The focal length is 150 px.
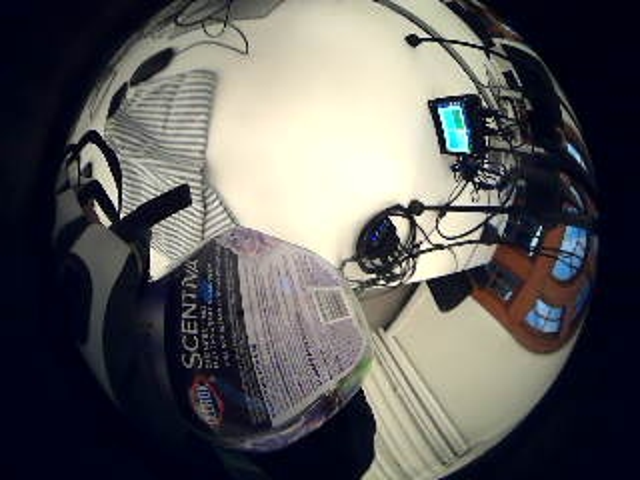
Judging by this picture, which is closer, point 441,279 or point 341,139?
point 341,139

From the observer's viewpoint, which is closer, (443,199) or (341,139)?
(341,139)

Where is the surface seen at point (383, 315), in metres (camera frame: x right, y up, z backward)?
(0.660, -0.953, -1.509)

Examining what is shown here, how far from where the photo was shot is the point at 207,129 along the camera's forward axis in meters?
0.145

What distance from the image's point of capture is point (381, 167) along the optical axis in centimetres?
24.4

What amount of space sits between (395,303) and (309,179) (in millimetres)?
1704

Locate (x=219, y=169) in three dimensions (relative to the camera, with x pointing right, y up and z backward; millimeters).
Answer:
(-152, 89, -178)

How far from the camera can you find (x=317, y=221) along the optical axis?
25.6 centimetres

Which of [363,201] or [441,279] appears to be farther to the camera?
[441,279]

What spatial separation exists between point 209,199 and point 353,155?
0.758ft

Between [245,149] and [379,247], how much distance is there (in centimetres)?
28.2

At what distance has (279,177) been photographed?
20.9 cm

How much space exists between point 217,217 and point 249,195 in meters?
0.061

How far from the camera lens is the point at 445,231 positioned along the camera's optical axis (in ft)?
1.194

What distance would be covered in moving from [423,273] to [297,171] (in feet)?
1.557

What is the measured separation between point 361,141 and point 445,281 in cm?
66.6

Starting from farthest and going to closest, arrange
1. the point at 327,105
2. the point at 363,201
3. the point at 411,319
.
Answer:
1. the point at 411,319
2. the point at 363,201
3. the point at 327,105

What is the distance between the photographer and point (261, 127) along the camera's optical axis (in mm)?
172

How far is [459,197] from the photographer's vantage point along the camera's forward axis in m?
0.320

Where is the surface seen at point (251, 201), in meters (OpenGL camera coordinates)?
(-0.112, 0.046, -0.212)

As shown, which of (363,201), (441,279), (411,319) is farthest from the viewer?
(411,319)

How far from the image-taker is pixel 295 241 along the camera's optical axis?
0.261m

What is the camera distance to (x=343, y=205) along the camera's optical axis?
25.6 cm
